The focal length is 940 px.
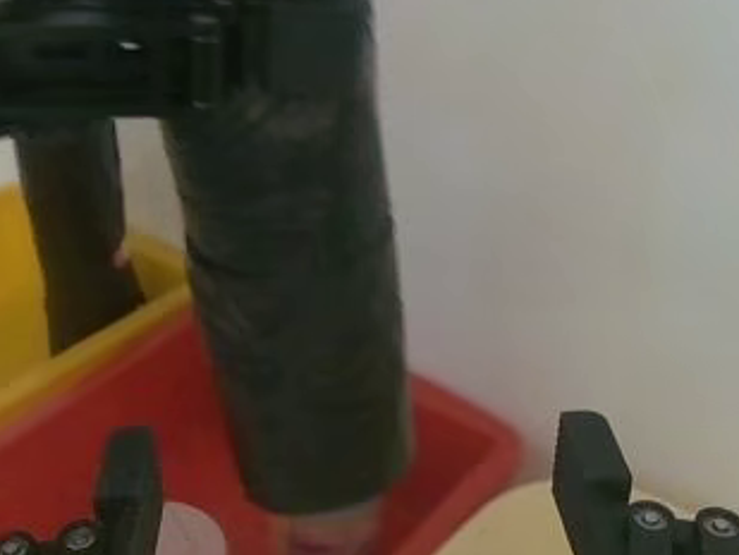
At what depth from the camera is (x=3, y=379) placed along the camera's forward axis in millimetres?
513

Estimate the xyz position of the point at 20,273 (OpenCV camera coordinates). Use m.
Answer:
(-0.217, -0.002, 0.572)

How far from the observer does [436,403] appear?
41.5cm

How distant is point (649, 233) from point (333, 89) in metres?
0.188

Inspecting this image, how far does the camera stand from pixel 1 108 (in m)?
0.163

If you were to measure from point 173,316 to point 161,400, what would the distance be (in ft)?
0.136

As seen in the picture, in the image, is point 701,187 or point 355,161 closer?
point 355,161

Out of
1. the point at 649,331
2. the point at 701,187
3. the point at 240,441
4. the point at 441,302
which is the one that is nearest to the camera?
the point at 240,441

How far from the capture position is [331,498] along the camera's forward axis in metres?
0.233

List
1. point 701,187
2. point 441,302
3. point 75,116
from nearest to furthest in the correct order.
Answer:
1. point 75,116
2. point 701,187
3. point 441,302

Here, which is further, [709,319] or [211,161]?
[709,319]

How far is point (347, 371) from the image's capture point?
0.719 feet

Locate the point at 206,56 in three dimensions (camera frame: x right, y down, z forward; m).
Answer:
(-0.029, -0.040, 0.167)

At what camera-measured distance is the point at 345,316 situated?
0.213m

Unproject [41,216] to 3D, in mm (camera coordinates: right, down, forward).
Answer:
(-151, -28, 426)

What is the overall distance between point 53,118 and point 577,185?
0.744ft

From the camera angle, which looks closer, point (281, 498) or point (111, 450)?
point (111, 450)

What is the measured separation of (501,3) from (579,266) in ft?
0.338

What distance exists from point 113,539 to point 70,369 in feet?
0.941

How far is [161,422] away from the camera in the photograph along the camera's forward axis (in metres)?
0.458

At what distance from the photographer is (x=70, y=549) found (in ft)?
0.475

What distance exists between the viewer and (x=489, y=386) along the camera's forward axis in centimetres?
41.4

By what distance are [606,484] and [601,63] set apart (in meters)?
0.201
